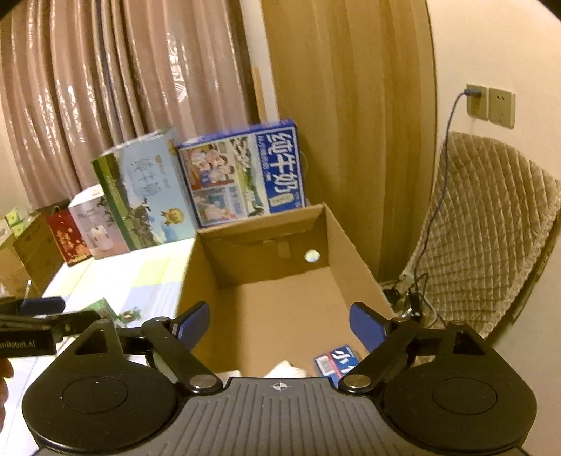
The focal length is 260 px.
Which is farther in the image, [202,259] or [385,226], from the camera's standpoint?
[385,226]

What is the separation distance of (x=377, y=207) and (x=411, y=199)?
0.141 metres

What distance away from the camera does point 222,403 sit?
1.92 inches

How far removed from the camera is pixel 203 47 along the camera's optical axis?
1123 mm

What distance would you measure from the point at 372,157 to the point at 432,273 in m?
0.416

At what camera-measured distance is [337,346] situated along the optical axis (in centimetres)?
34.6

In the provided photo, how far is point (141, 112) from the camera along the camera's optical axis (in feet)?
4.076

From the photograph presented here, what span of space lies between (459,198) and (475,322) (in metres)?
0.341

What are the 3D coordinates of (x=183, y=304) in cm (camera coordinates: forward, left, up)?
(27.1, 10.6, -6.9)

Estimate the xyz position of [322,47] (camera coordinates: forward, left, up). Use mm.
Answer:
(530, -112, 500)

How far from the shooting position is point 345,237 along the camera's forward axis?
33.4cm

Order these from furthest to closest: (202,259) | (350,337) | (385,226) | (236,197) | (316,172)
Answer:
(385,226), (316,172), (236,197), (202,259), (350,337)

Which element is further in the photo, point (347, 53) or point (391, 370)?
point (347, 53)

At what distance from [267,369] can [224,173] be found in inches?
17.62

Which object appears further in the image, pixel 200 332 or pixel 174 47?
pixel 174 47

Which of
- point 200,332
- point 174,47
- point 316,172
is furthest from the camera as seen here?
point 174,47

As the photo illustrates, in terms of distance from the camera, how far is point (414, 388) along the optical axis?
50mm

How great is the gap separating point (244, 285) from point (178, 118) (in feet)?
4.058

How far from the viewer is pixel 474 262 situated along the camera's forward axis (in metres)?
0.545

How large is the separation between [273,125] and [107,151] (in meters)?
0.415

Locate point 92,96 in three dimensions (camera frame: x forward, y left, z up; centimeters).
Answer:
(108.0, 111.1, 86.8)

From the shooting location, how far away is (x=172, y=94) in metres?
1.214

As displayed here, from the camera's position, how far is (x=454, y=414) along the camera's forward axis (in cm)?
3.8
